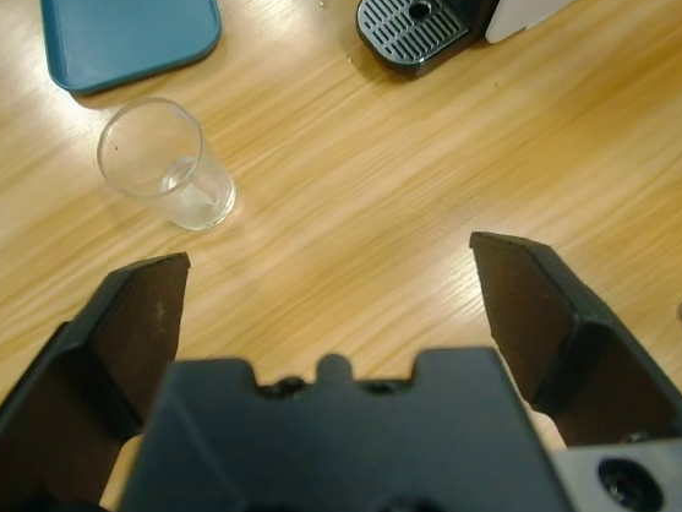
Point (269, 23) has a depth from the camera of 36.1 centimetres.
The real-world distance between point (556, 271) and point (52, 369) is approximately 10.7 centimetres.
Comparing point (536, 372) with point (392, 246), the object at greater depth is point (392, 246).
The distance between the lens and point (52, 369) is 6.5 centimetres.
The nearer to the camera, of point (556, 271) and point (502, 163), is point (556, 271).
The 3D distance between point (536, 372) and point (269, 23) comes to 39.0 centimetres.
The estimated distance from point (514, 311) to point (502, 163) is 26.6 centimetres.
